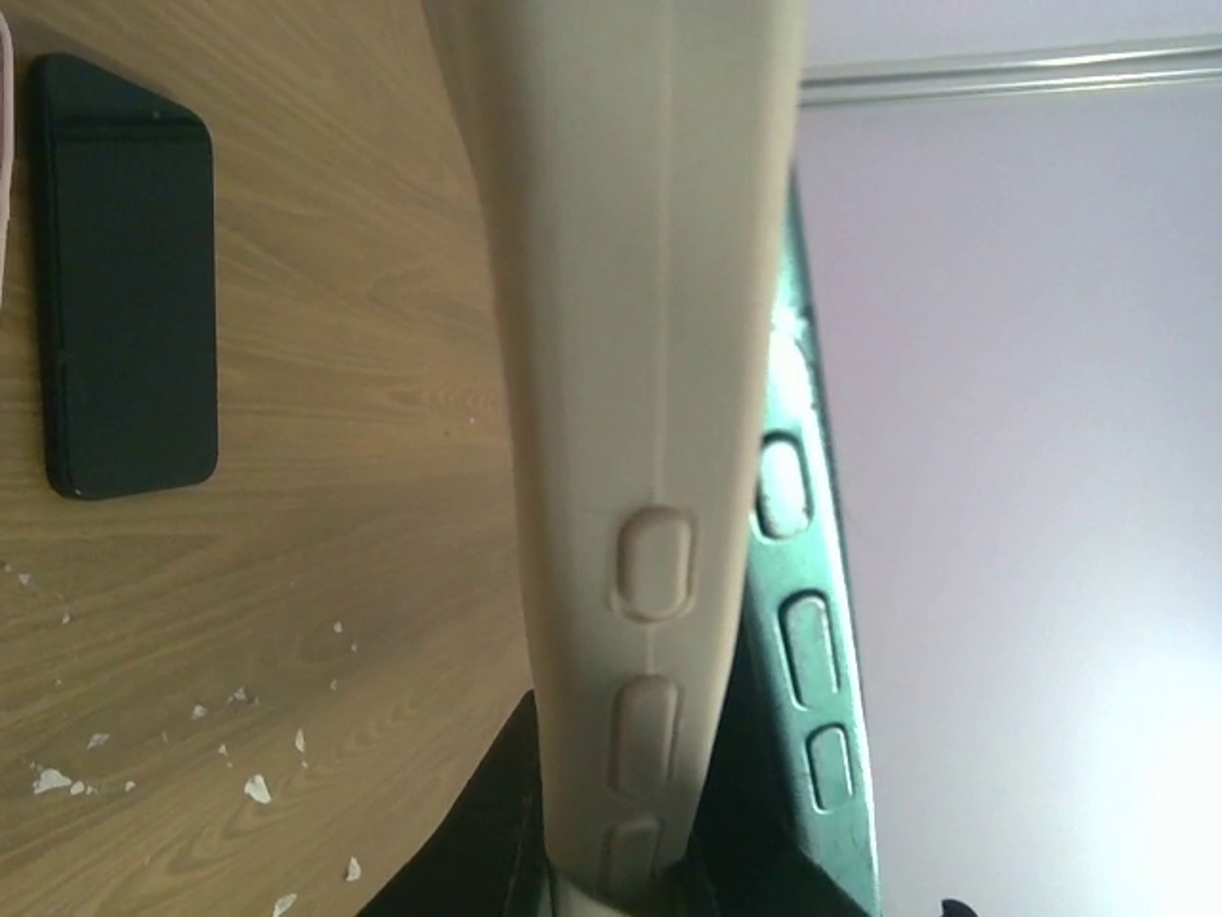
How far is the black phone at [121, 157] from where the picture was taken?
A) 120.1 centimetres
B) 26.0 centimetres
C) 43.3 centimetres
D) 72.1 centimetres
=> B
